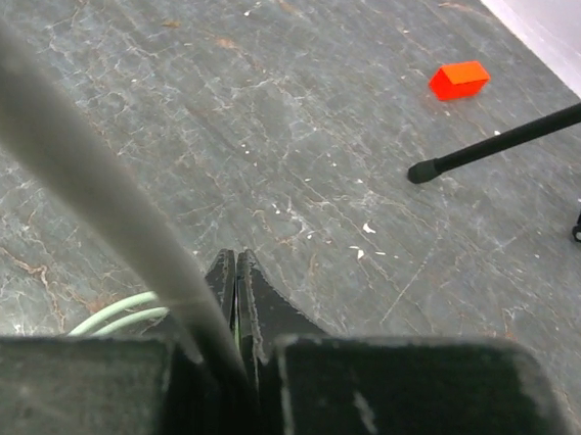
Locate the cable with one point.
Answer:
[14, 126]

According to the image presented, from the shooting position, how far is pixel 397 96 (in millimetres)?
460

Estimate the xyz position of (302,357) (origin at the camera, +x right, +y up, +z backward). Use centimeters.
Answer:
(0.1, -1.1, -3.4)

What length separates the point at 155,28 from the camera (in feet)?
1.368

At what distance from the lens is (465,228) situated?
1.309ft

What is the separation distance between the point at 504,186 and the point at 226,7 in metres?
0.331

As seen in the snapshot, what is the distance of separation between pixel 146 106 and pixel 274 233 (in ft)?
0.514

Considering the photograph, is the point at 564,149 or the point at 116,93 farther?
the point at 564,149

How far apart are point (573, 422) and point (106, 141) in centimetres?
40.3

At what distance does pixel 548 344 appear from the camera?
365 millimetres

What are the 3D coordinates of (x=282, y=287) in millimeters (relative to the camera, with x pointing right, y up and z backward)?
(-6, -51, -324)

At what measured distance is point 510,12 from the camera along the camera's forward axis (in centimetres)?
59.1

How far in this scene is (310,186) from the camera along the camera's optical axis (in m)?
0.375

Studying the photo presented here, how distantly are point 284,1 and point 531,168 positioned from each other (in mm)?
311

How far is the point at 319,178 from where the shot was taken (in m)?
0.381

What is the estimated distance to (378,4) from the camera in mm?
533
